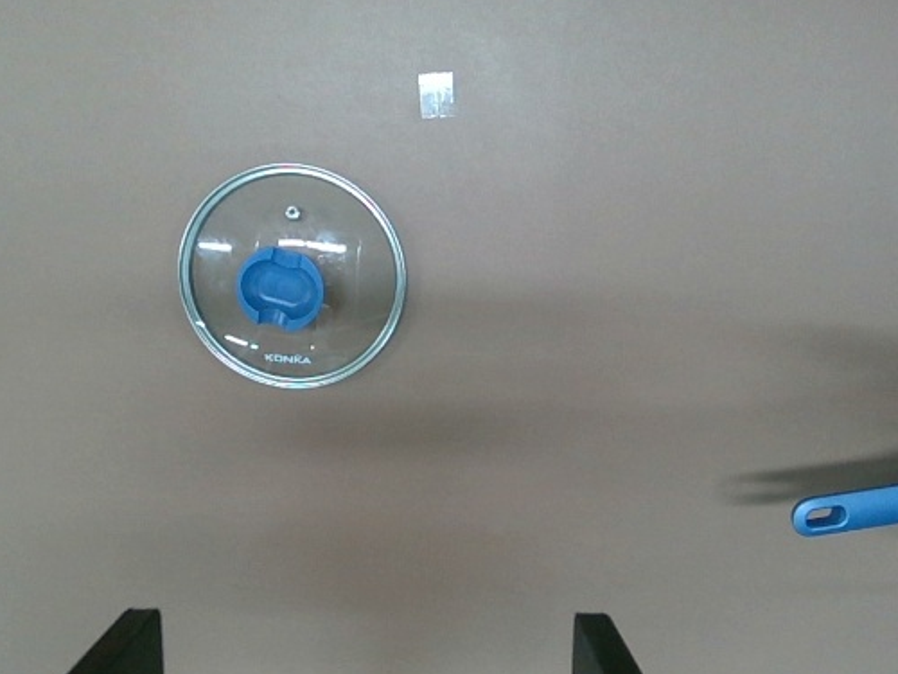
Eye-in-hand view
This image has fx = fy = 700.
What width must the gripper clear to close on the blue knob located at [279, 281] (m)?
approximately 0.060 m

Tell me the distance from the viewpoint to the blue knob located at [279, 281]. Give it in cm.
approximately 48.0 cm

